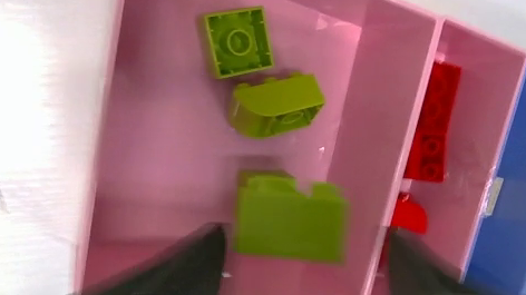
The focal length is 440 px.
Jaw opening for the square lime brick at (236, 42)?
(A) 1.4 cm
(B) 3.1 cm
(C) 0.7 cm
(B)

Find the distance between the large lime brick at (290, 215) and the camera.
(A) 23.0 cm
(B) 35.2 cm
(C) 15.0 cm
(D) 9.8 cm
(C)

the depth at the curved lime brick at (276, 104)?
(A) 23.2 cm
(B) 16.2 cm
(A)

